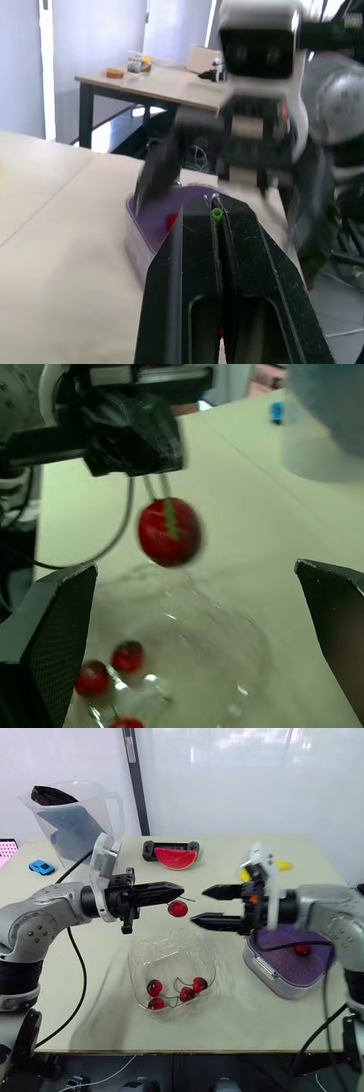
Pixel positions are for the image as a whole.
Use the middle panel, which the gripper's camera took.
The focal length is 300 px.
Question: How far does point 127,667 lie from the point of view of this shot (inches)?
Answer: 10.4 inches

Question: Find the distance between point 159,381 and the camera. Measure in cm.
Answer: 14.8 centimetres

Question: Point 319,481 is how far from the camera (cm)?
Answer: 46.6 centimetres

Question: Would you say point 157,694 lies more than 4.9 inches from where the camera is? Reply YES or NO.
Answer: YES

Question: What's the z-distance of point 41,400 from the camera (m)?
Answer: 0.154 metres

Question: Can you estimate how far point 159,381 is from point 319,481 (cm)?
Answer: 38.9 centimetres

